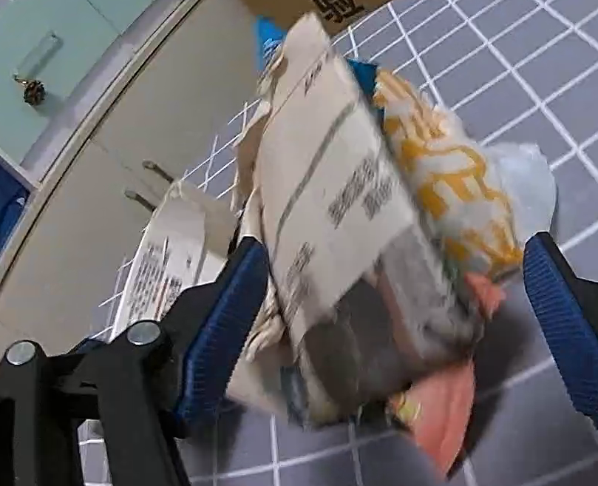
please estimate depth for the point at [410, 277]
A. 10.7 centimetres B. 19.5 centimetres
A. 10.7 centimetres
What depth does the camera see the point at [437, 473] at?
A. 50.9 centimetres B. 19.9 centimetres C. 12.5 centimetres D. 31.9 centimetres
C. 12.5 centimetres
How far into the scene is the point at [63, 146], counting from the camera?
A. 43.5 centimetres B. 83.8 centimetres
B. 83.8 centimetres
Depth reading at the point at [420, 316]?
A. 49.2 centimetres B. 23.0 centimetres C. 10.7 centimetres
C. 10.7 centimetres
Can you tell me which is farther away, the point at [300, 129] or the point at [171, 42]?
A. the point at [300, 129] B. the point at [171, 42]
B. the point at [171, 42]
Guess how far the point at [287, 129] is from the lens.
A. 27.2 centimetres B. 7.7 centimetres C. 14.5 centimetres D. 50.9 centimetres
C. 14.5 centimetres
